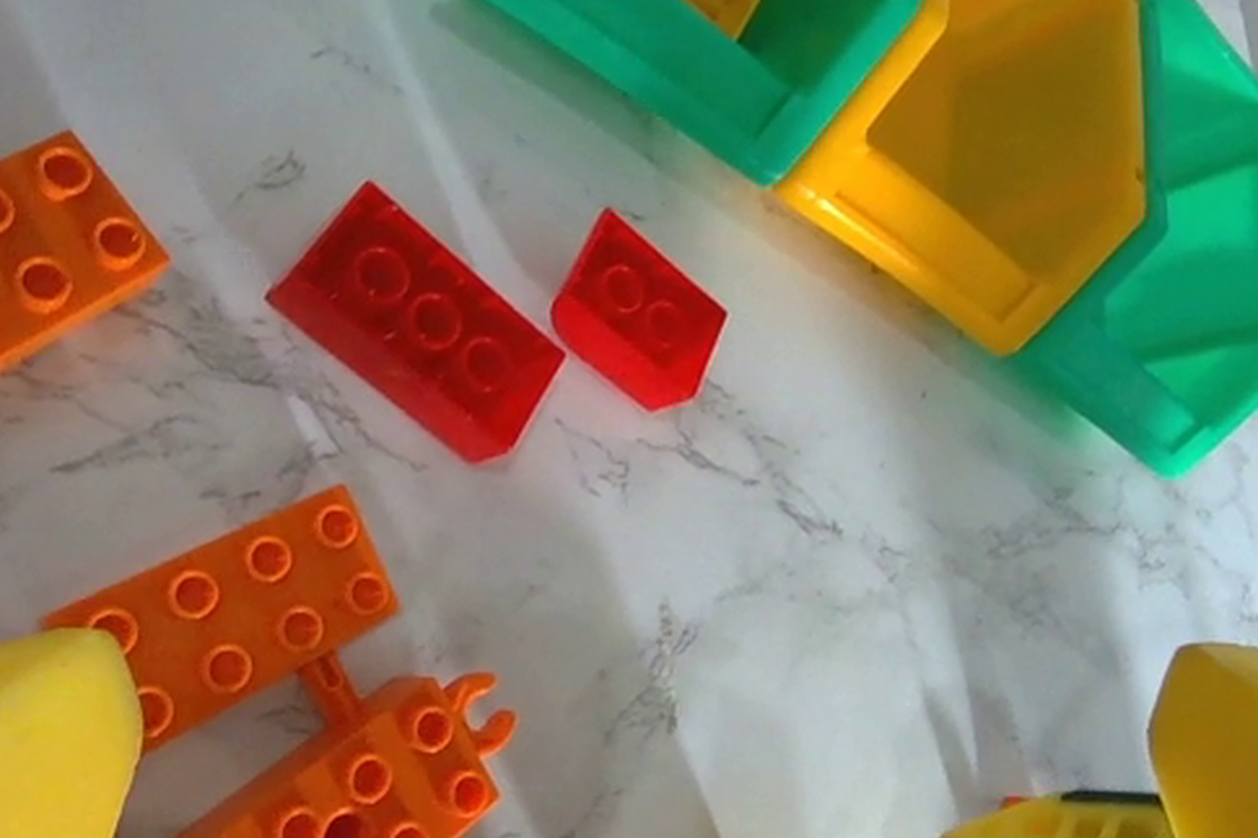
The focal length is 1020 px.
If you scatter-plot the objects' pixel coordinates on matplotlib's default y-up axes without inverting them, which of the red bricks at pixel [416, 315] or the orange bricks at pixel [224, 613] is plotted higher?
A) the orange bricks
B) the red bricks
A
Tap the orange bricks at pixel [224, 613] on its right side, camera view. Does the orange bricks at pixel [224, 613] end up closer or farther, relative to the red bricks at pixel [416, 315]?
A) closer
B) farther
B
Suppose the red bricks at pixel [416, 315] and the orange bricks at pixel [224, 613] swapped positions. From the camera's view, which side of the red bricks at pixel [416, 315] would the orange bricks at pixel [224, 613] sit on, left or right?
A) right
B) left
A
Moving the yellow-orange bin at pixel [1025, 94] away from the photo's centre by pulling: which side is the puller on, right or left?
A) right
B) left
A
